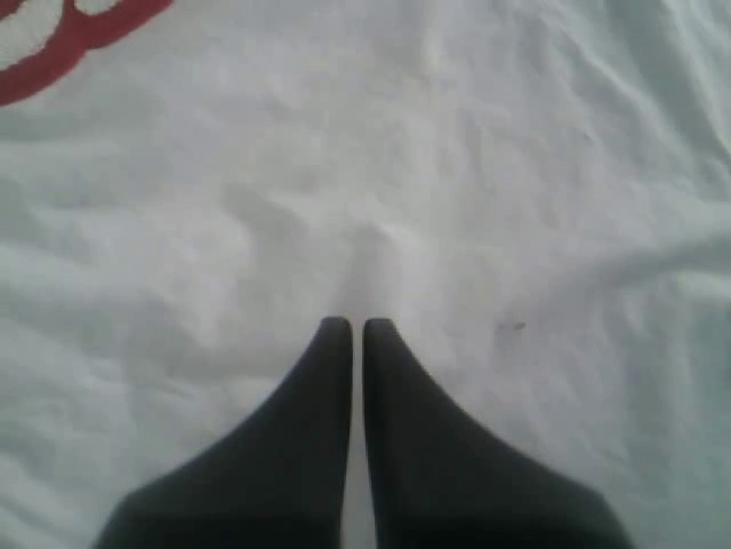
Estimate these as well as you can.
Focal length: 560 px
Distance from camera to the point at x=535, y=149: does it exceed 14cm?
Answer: Yes.
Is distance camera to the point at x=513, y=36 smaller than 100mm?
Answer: No.
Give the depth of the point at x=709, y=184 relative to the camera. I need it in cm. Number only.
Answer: 27.1
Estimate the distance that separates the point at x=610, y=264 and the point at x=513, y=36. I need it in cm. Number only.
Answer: 11.0
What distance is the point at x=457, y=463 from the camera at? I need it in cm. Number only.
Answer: 7.2
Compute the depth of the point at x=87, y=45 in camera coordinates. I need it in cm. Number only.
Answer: 20.6
